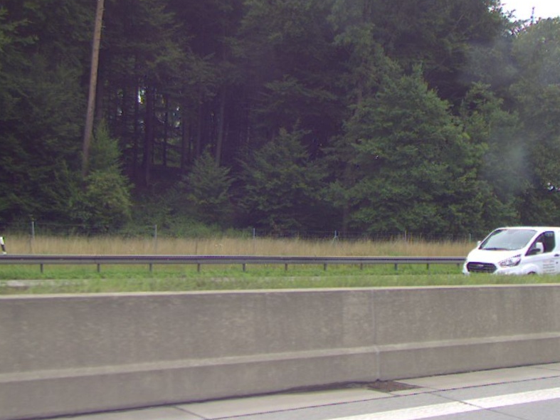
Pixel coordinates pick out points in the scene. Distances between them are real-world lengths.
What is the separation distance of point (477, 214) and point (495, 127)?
7.93 m

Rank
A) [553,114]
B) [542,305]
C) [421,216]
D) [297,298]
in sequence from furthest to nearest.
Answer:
[553,114] → [421,216] → [542,305] → [297,298]

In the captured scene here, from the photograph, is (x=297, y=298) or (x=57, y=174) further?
(x=57, y=174)

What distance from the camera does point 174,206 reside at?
54650 millimetres

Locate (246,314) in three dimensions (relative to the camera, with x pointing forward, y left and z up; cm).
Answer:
(694, 34, -100)

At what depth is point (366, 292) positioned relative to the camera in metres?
7.84

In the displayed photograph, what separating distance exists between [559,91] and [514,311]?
176ft

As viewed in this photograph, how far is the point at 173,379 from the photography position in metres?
6.37

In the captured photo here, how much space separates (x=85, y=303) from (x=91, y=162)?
141 ft

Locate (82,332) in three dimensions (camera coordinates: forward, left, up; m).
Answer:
(5.94, 1.72, -1.02)

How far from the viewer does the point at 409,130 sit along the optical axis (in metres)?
50.8

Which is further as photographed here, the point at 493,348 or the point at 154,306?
the point at 493,348

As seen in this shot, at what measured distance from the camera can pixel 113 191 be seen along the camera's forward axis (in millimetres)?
47908

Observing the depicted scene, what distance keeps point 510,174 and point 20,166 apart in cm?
3984

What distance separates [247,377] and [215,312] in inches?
27.8

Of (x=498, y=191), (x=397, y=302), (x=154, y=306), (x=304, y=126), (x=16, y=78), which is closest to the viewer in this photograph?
(x=154, y=306)

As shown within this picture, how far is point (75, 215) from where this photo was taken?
46.1 metres

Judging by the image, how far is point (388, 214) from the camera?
50.4 metres

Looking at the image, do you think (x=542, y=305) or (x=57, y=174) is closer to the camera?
(x=542, y=305)

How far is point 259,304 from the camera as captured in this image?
7056 millimetres

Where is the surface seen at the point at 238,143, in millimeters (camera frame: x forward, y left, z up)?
(71247, 4261, 6449)

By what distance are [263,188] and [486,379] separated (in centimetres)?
4677

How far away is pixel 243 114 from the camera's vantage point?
2763 inches
